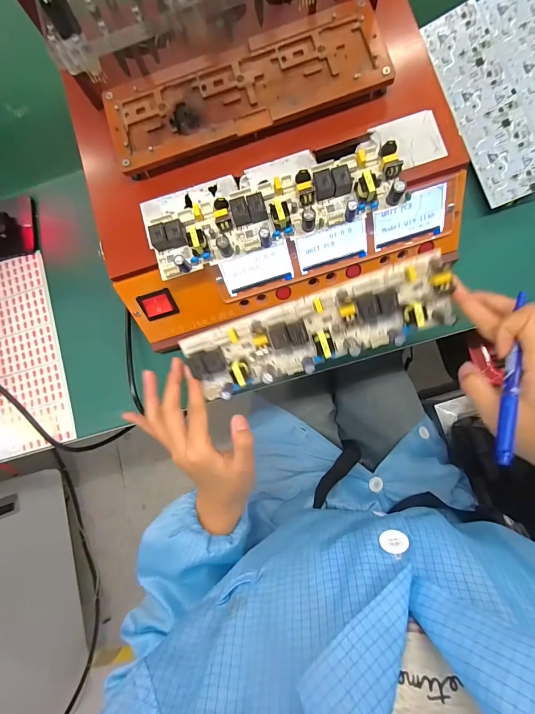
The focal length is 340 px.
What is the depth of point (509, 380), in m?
0.24
